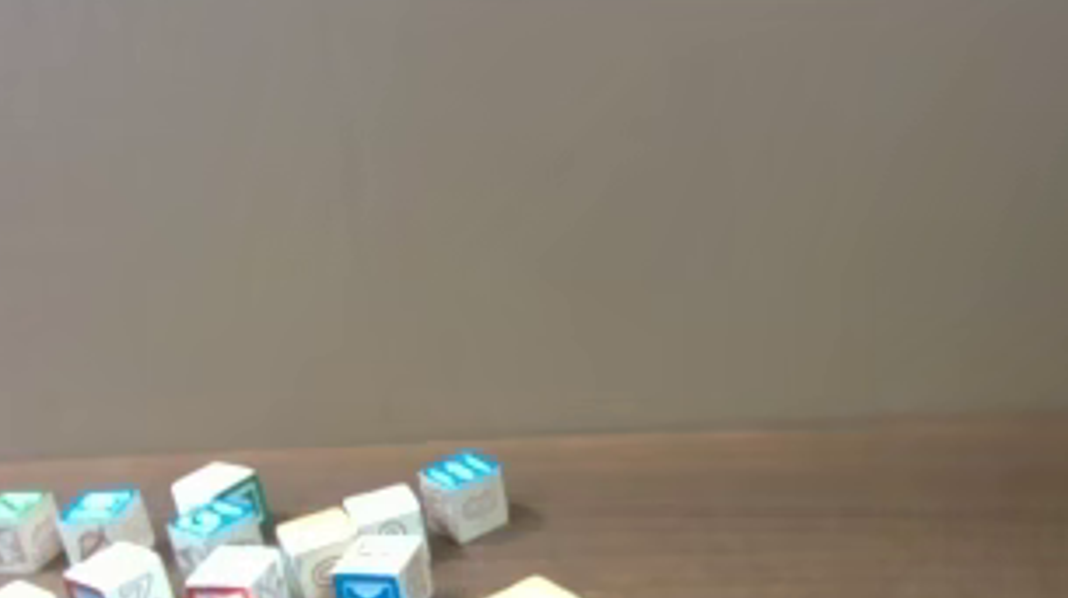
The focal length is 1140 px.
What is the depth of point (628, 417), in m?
0.64
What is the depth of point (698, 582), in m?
0.48
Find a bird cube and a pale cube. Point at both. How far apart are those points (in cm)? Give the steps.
Bird cube: at (117, 582), depth ~ 47.3 cm
Pale cube: at (383, 571), depth ~ 45.7 cm
Gap across the image ~ 11.5 cm
Depth gap = 47.3 - 45.7 = 1.6 cm
Distance = sqrt(gap across the image**2 + depth gap**2) = sqrt(11.5**2 + 1.6**2) = 11.6 cm
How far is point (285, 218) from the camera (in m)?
0.60
